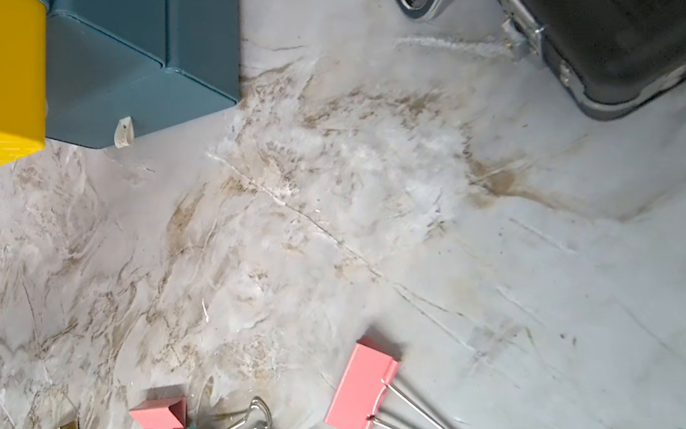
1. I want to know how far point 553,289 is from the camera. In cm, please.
22.9 cm
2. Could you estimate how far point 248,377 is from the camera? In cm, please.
29.3 cm
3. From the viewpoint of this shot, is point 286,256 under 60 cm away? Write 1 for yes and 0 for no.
1
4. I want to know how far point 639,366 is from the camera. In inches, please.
8.5 in
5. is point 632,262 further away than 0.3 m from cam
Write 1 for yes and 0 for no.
0
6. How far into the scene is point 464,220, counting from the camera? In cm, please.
24.8 cm
